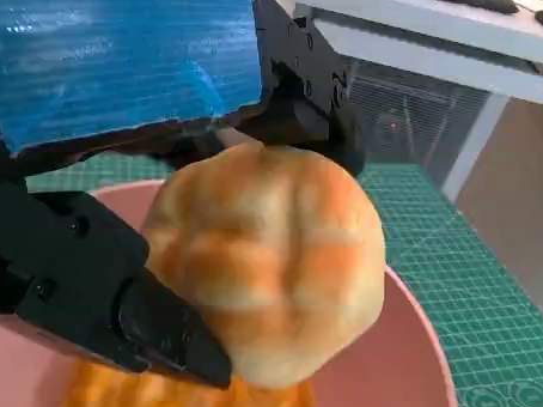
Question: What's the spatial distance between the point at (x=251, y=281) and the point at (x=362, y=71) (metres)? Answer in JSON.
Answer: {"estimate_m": 1.043}

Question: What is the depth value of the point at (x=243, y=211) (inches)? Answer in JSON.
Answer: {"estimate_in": 4.5}

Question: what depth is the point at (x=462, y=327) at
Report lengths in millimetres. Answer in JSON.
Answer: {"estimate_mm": 331}

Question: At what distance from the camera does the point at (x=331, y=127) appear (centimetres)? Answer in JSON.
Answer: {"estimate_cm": 14.0}

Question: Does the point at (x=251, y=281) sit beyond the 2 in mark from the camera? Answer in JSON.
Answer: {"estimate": true}

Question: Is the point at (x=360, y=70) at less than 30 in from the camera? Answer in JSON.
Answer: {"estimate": false}

